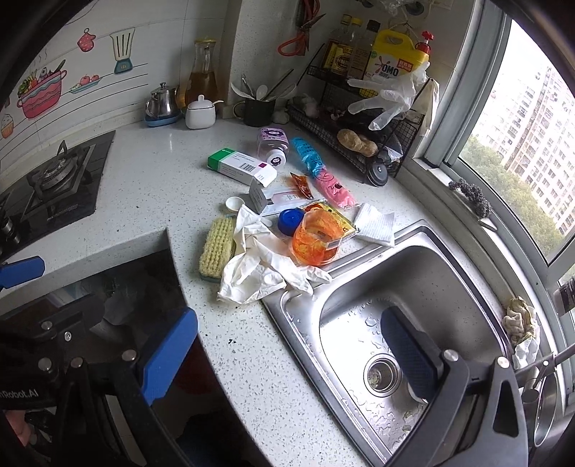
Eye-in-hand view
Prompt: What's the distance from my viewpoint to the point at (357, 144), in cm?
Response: 43.2 cm

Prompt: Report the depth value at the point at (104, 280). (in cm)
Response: 44.4 cm

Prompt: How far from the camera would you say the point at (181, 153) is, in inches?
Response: 16.9 in

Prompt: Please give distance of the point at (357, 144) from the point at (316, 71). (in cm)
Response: 33.7 cm

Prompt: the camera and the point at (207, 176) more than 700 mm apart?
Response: no

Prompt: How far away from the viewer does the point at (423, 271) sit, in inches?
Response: 16.9 in

